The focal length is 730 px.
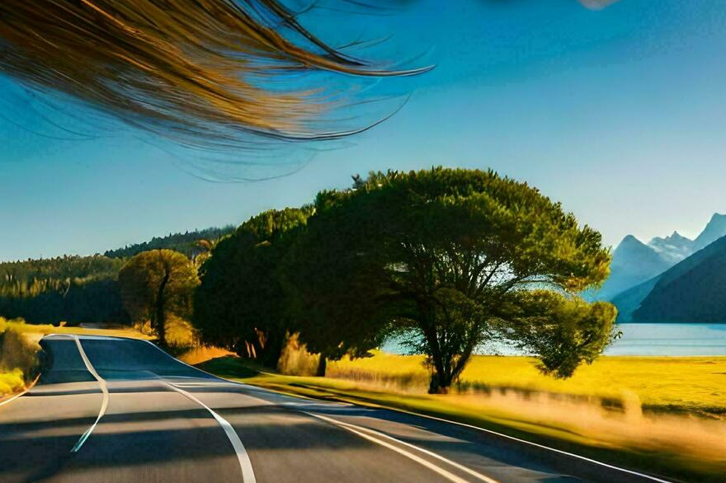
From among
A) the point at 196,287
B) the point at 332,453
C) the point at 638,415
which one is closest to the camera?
the point at 332,453

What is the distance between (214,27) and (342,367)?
1908 inches

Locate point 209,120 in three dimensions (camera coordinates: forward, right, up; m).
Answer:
(2.88, -0.61, 0.48)

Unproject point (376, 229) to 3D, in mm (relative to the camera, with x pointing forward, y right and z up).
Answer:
(33016, 591, 531)

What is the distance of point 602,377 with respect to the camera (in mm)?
49192

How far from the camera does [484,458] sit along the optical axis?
39.3 ft

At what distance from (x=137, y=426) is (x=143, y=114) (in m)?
14.3

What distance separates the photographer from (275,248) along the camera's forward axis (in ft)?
167

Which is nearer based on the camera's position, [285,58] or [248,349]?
[285,58]

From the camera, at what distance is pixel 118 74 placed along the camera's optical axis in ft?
8.56

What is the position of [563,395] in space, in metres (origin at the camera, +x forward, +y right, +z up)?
(32.83, 8.83, -6.82)

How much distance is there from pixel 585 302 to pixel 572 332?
1.85 metres

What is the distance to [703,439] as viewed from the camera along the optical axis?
15.2m

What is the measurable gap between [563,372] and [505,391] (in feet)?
9.07

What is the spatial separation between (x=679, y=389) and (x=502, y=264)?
42.5ft

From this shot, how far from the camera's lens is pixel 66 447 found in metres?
12.3

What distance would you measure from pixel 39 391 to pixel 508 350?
794 inches

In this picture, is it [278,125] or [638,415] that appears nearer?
[278,125]

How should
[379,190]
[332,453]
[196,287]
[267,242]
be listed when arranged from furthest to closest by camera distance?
[196,287] > [267,242] > [379,190] > [332,453]

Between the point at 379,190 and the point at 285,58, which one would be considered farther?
the point at 379,190

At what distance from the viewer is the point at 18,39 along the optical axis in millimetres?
2427

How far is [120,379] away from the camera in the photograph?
125 feet

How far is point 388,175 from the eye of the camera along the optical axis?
35895 millimetres
